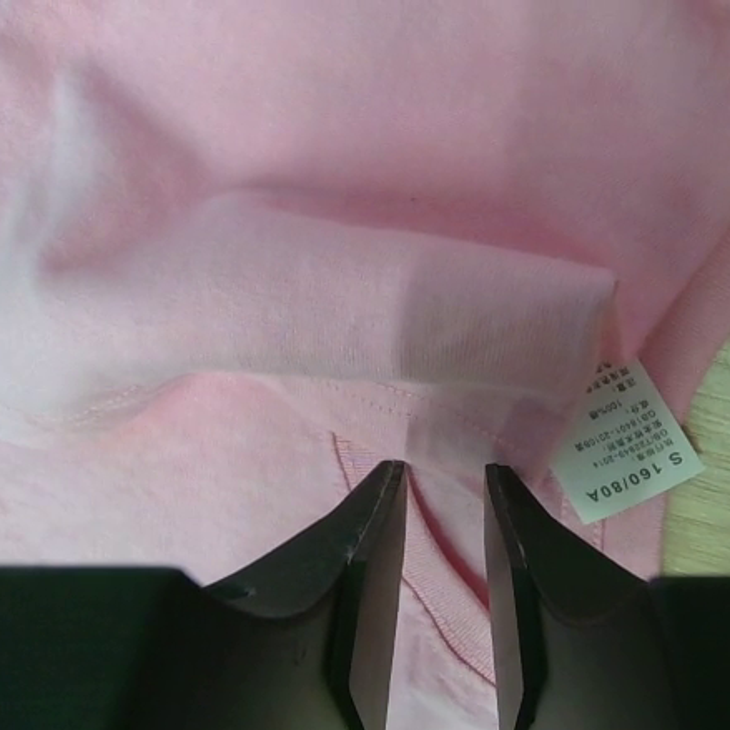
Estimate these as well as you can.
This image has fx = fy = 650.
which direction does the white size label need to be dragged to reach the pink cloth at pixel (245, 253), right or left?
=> left
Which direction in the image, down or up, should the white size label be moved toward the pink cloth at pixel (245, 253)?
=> up
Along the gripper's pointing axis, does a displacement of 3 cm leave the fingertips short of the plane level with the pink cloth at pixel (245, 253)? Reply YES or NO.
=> NO
